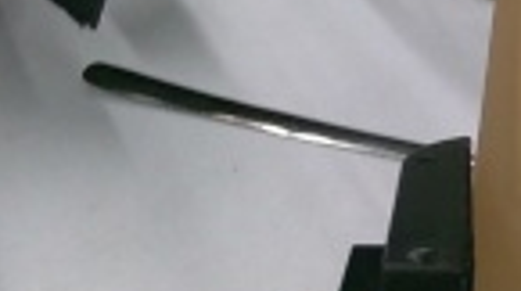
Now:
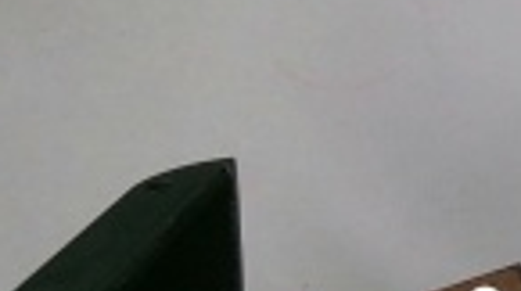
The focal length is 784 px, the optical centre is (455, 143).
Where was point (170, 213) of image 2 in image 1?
on the gripper
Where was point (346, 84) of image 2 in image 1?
out of view
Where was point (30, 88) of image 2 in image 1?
out of view
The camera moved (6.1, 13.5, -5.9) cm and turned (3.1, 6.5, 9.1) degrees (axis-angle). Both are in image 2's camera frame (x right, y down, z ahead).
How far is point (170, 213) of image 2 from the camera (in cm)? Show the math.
Match in image 1: it moves with the camera, so can't triangulate
Estimated depth: about 7.7 cm
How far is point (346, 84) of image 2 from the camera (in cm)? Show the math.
Match in image 1: out of view, so can't triangulate
Estimated depth: about 18.1 cm
